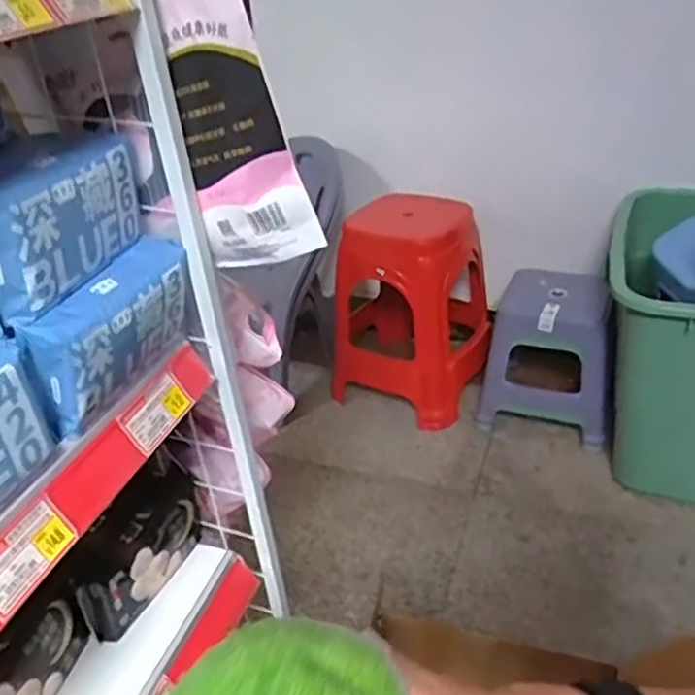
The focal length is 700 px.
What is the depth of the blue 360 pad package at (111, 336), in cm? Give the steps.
Edges: (32, 382), (187, 271)
True span ≈ 14.5 cm
Apparent span = √((187 − 32)² + (382 − 271)²) = 191 px
Depth = focal length × true span / apparent span = 700 × 14.5 / 191 = 53.1 cm
